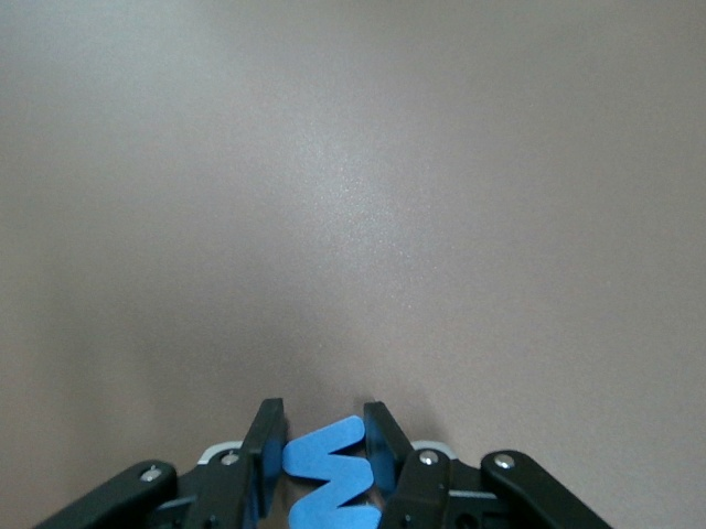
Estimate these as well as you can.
Q1. Tell me if the spot at pixel column 247, row 261 is beyond 40 centimetres from the camera.
A1. No.

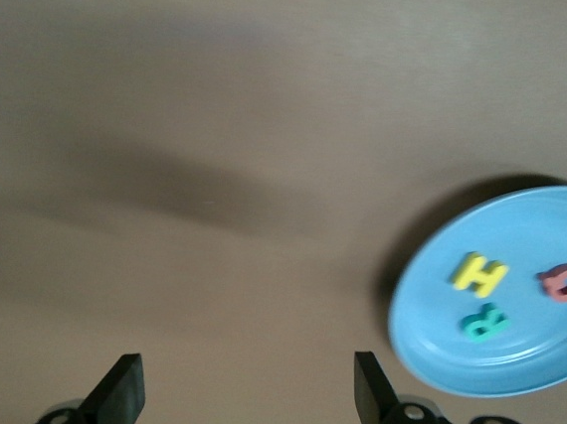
Q2. Tell me if the spot at pixel column 65, row 251 is beyond 10 centimetres from the camera.
A2. Yes.

